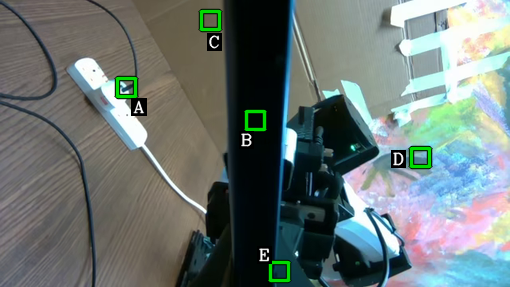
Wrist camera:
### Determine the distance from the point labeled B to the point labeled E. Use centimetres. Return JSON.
{"estimate_cm": 3.8}

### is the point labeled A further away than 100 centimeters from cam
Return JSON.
{"estimate": false}

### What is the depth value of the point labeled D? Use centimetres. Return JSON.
{"estimate_cm": 102.7}

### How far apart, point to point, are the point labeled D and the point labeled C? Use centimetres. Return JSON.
{"estimate_cm": 93.9}

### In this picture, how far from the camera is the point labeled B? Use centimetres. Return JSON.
{"estimate_cm": 5.0}

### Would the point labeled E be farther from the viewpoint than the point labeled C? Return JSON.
{"estimate": false}

